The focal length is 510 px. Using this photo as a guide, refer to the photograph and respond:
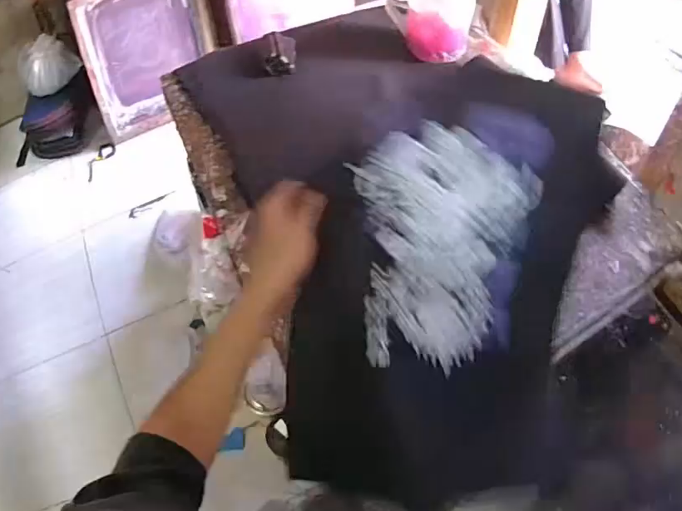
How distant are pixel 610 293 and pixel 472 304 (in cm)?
23.1

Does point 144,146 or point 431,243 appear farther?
point 144,146

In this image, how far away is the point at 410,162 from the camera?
54.0 cm

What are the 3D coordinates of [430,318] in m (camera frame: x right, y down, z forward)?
(0.094, 0.067, 0.533)

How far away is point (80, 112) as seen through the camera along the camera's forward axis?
1559 millimetres

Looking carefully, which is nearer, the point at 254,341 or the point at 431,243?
the point at 254,341

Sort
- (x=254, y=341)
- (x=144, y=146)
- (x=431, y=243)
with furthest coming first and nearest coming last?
(x=144, y=146)
(x=431, y=243)
(x=254, y=341)

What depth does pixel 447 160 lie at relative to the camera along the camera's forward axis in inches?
21.14

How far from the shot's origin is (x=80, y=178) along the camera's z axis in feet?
5.03

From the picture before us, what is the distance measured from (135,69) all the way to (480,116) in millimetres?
1387

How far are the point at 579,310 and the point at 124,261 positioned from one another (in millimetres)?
1166

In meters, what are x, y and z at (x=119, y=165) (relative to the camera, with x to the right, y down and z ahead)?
(-0.731, -0.285, 1.555)

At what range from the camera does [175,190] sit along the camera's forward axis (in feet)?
4.82

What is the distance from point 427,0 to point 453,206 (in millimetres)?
465

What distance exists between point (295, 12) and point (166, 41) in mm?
438

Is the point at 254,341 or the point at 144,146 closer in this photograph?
the point at 254,341

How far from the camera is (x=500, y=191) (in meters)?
0.55

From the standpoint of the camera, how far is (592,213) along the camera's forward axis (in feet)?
2.23

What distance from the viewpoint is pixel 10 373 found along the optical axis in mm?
1109

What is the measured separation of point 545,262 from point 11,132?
1870mm

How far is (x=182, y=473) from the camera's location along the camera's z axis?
0.39m

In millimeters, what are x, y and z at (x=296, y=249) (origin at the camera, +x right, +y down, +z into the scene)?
(-44, -6, 504)

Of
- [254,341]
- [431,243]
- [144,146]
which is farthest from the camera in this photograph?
[144,146]
